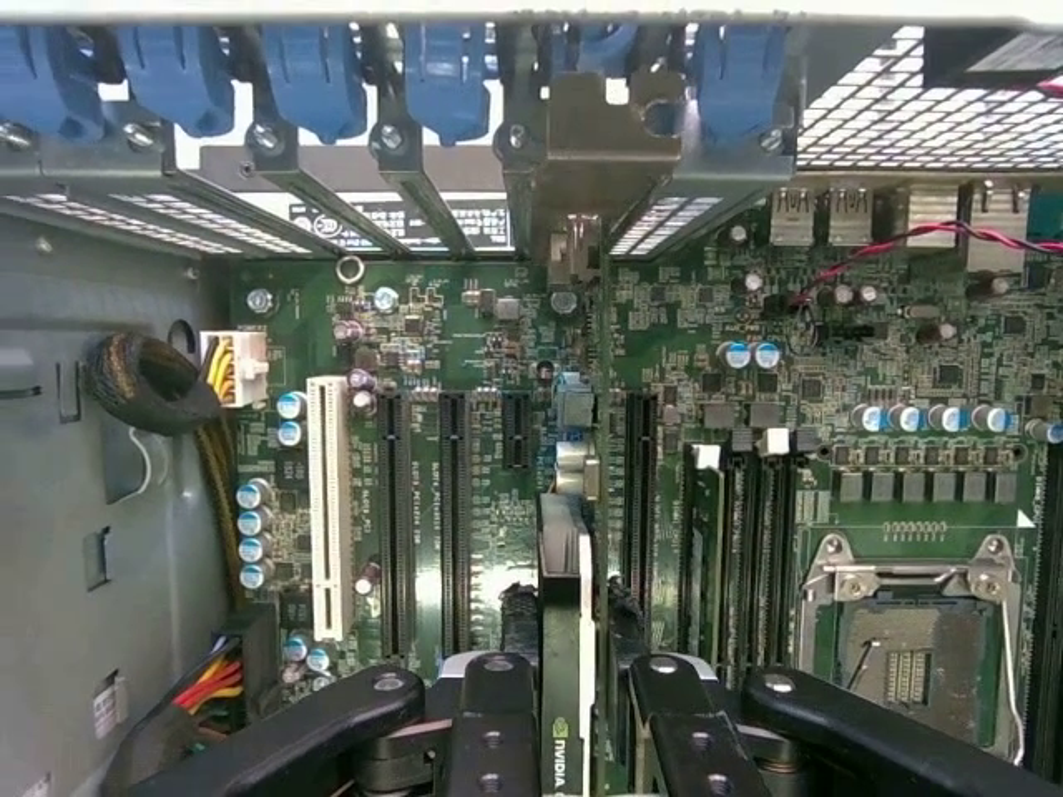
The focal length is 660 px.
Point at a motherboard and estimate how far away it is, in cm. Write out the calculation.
Position in the image: (809, 477)
Edges: (239, 431), (1044, 494)
Size in pixels = √((1044 − 239)² + (494 − 431)²) = 807 px
Physical size ≈ 27.3 cm
Depth = focal length × physical size ÷ size in pixels = 660 × 27.3 ÷ 807 = 22.3 cm
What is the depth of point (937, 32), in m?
0.082
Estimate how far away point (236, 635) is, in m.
0.203
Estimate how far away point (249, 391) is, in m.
0.202
